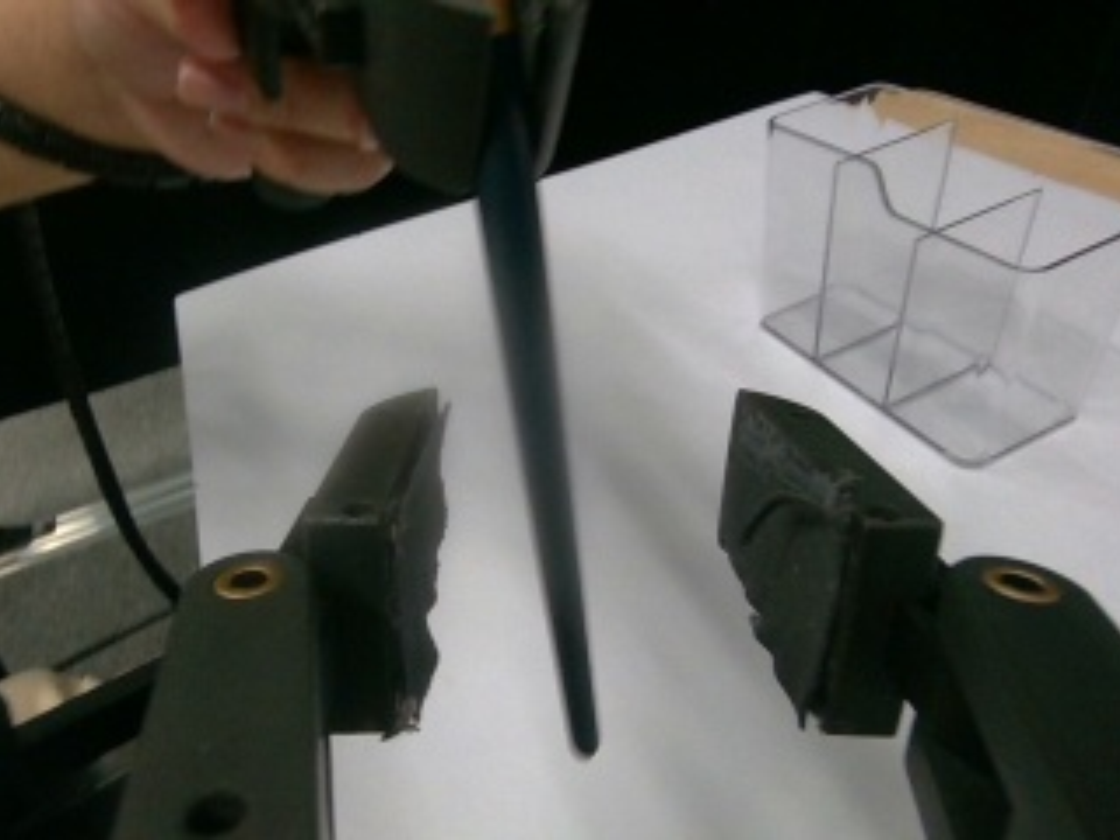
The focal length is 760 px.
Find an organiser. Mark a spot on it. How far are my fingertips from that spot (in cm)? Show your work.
Where the fingertips would meet: at (569, 463), depth ≈ 11.2 cm
Organiser: at (960, 232), depth ≈ 27.1 cm
Forward = object depth − fingertip depth = 27.1 − 11.2 = 15.9 cm
Right of the fingertips ≈ 15.3 cm
Down from the fingertips ≈ -7.3 cm
Straight-line distance = √(forward² + right² + down²) = √(15.9² + 15.3² + (-7.3)²) = 23.2 cm
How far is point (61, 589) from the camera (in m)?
1.30
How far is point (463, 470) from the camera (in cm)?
33.2
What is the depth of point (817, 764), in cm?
21.5
